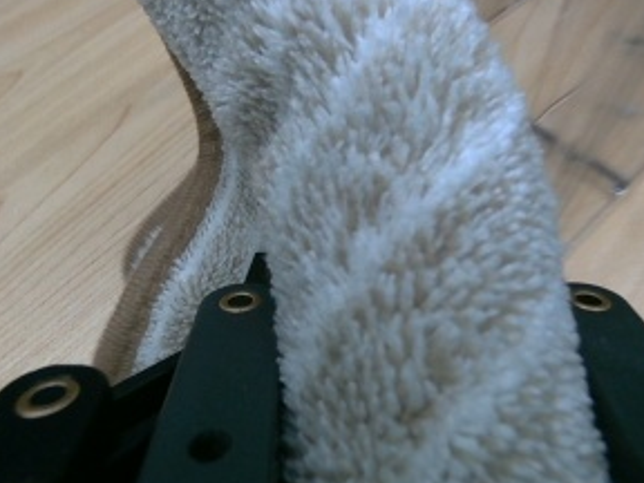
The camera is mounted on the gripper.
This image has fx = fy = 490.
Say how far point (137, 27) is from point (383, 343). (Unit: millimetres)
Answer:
243
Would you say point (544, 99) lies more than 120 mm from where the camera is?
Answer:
yes
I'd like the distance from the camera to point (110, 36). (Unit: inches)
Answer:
9.7
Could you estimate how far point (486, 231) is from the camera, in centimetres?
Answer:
6.3
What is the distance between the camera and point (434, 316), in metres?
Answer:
0.061
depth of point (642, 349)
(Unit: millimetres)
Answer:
67
